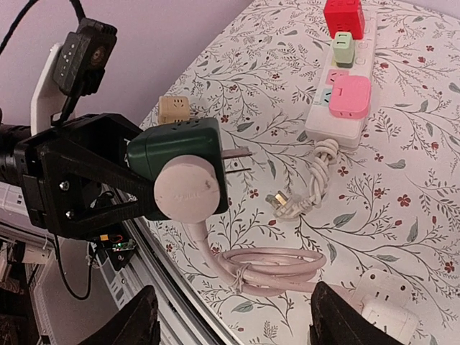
Input: Horizontally, relative to the green adapter, is the pink plug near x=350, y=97 left or right in the picture?
Output: right
Input: camera fixed. does the cube near x=343, y=14 move left or right to get centred horizontally?
Output: left
Input: To reach the pink plug, which vertical direction in the picture must the cube near x=343, y=14 travel?
Output: down
Input: Picture-wise, is the cube near x=343, y=14 up or down from the green adapter?
Output: up
Input: If the camera-carrying gripper advances 50 cm, do the fingertips travel past the point even with the pink plug? Return a boolean.
Output: true
Input: For the green adapter to reach the pink plug, which depth direction relative to the camera is needed: farther or closer?
Output: farther
